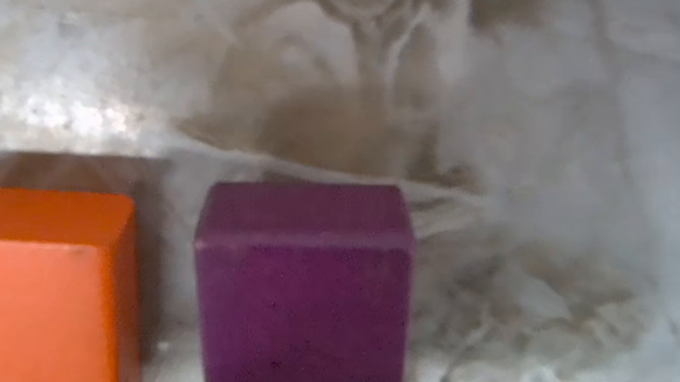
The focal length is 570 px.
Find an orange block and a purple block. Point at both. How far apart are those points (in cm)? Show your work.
Orange block: pixel (23, 255), depth ≈ 8.6 cm
Purple block: pixel (302, 251), depth ≈ 7.4 cm
Offset across the image ≈ 4.2 cm
Depth offset = 8.6 − 7.4 = 1.2 cm
Distance = √(offset across the image² + depth offset²) = √(4.2² + 1.2²) = 4.4 cm
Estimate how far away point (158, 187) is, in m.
0.099
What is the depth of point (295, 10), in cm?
8.9
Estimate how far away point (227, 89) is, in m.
0.093
